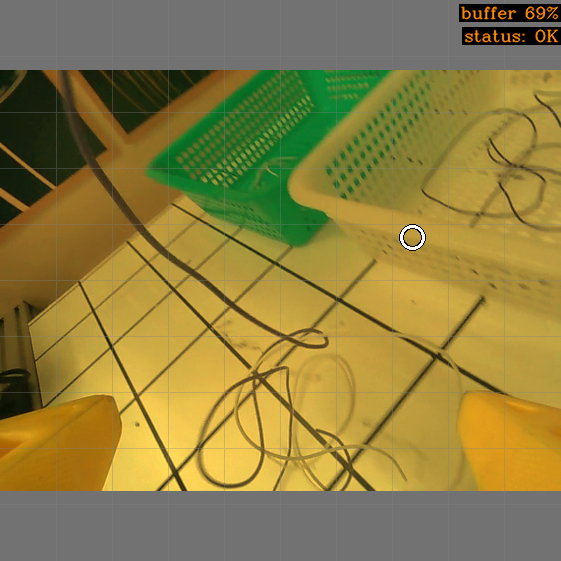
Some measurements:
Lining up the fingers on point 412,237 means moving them 0.073 metres to the right and 0.008 metres up.
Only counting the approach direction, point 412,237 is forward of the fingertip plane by 0.121 metres.
